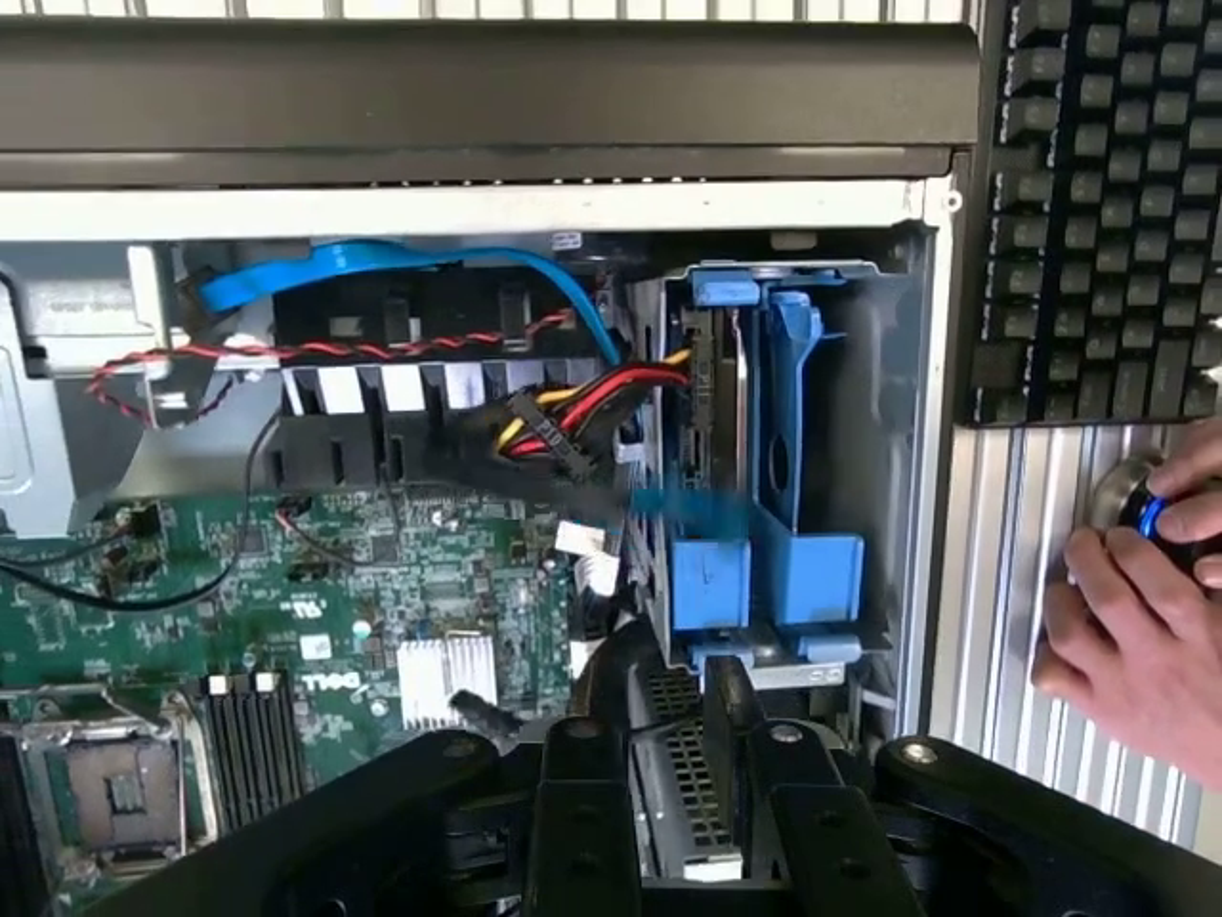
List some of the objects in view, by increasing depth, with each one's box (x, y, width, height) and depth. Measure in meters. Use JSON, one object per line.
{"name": "blue flat cable", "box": [199, 241, 422, 124], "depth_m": 0.191}
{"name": "black keyboard", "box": [960, 0, 262, 426], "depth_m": 0.333}
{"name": "green motherboard", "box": [0, 489, 571, 422], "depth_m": 0.356}

